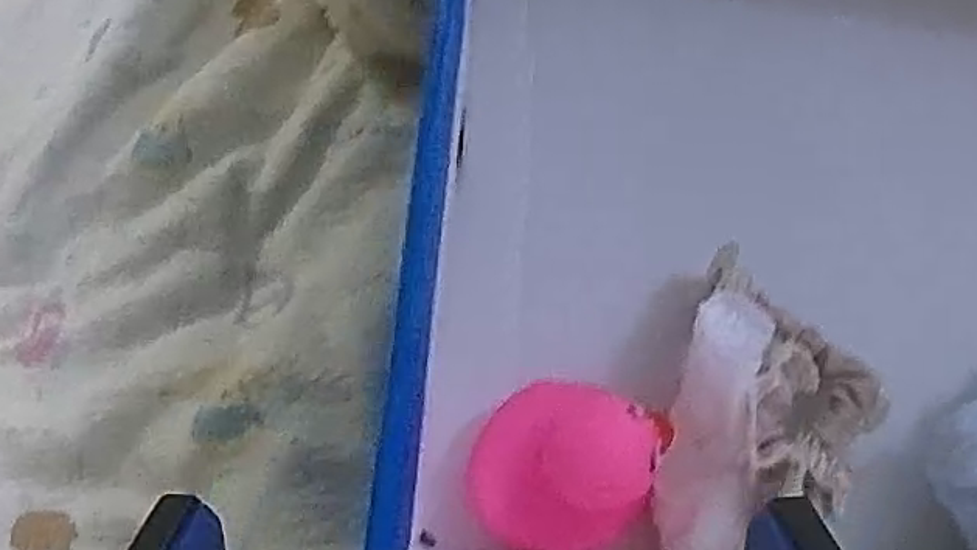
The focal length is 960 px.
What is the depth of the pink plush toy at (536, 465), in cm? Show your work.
Physical size ~ 4.7 cm
Endpoints: (467, 447), (652, 496)
Apparent size = sqrt((652 - 467)**2 + (496 - 447)**2) = 191 px
Depth = focal length * physical size / apparent size = 960 * 4.7 / 191 = 23.6 cm
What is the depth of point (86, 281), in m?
0.270
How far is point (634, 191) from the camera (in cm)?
27.6
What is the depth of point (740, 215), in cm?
27.4
